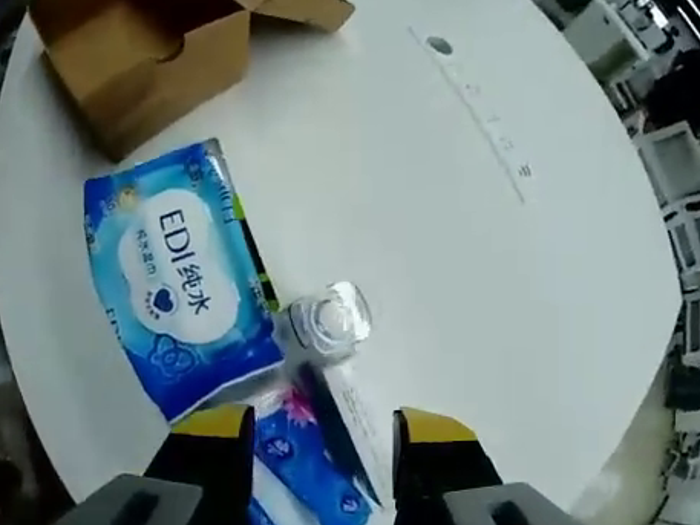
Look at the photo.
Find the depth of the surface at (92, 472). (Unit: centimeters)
around 16.1 cm
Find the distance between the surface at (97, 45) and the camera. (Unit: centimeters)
around 22.9 cm
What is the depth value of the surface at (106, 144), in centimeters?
around 19.1 cm
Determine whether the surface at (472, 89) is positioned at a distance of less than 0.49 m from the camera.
yes
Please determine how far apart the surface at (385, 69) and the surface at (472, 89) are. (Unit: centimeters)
around 13.0 cm
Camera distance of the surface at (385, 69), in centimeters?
around 32.9 cm
